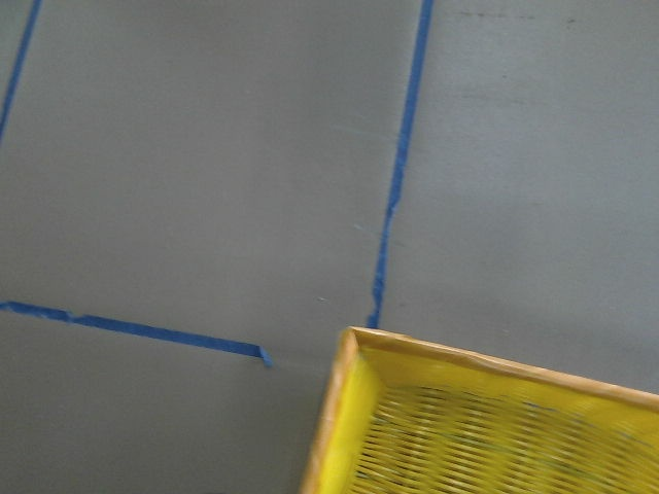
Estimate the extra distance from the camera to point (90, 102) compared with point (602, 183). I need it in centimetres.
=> 7.9 cm.
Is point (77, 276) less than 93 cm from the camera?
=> Yes.
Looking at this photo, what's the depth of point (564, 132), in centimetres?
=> 40.1 cm.
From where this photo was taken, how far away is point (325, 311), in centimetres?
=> 40.3 cm.
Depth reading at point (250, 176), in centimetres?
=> 43.3 cm.
